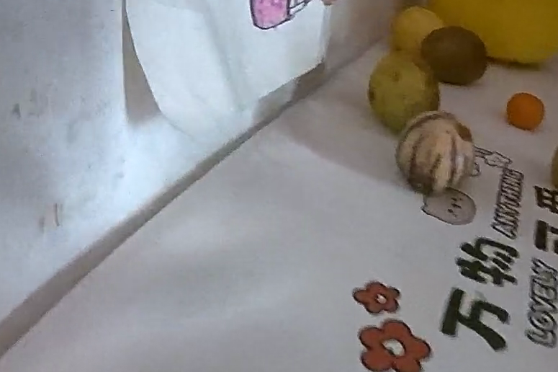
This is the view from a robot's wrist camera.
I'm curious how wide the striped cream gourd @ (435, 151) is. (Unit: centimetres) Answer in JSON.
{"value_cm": 4.7}
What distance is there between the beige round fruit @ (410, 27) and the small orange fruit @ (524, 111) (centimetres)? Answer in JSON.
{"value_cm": 15.7}
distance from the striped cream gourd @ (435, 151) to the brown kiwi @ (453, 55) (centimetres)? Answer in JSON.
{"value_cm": 20.6}
